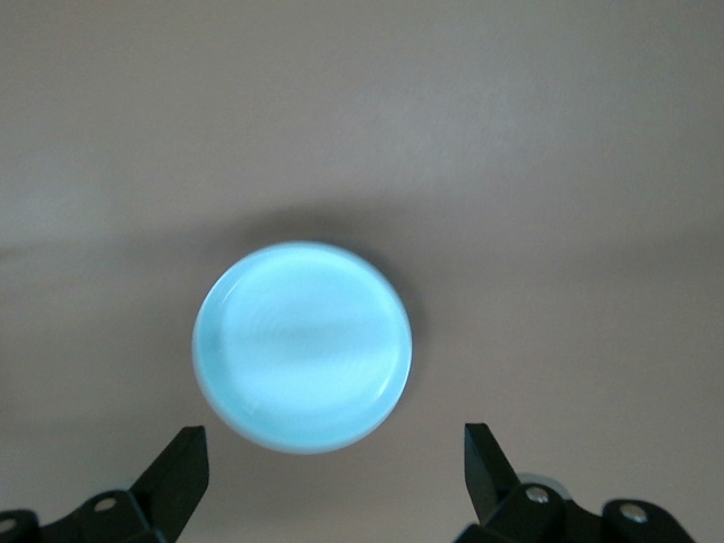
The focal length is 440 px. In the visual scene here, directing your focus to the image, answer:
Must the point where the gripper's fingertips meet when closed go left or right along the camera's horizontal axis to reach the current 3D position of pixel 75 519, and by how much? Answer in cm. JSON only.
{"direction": "left", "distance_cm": 5.5}

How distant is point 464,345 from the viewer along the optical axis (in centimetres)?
38.5

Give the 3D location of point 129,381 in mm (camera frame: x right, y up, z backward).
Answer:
(-215, -99, -398)

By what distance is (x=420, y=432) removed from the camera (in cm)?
40.3

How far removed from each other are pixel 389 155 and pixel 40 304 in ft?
1.09

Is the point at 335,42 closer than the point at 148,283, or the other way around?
the point at 335,42

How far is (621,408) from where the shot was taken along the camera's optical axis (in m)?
0.40

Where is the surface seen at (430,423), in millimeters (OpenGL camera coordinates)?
(60, -138, -401)

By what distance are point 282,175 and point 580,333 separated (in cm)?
28.9

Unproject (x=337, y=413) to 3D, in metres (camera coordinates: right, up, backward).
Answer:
(-0.025, -0.128, -0.398)

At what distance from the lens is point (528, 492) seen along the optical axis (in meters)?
0.10

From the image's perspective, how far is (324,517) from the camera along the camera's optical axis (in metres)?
0.42

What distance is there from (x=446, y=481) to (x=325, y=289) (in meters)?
0.22

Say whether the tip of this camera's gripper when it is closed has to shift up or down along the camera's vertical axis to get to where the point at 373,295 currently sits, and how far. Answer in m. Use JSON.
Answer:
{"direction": "up", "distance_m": 0.040}

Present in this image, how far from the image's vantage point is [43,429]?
0.41 meters

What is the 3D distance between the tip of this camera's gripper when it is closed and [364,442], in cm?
26.2

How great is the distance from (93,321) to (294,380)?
0.19 m

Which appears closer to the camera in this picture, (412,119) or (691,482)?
(412,119)

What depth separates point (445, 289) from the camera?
375 mm

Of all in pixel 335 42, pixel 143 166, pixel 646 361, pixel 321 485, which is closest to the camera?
pixel 335 42

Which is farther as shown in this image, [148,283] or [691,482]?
[691,482]

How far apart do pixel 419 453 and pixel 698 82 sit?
385mm

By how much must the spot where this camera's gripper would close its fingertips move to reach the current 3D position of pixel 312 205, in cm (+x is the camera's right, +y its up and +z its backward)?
(-3.2, 11.6, -19.9)

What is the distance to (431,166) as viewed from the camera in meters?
0.35

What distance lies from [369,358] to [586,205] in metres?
0.22

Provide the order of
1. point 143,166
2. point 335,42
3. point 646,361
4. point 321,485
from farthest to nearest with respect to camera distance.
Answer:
1. point 321,485
2. point 646,361
3. point 143,166
4. point 335,42

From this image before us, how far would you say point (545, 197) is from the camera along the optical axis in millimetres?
357
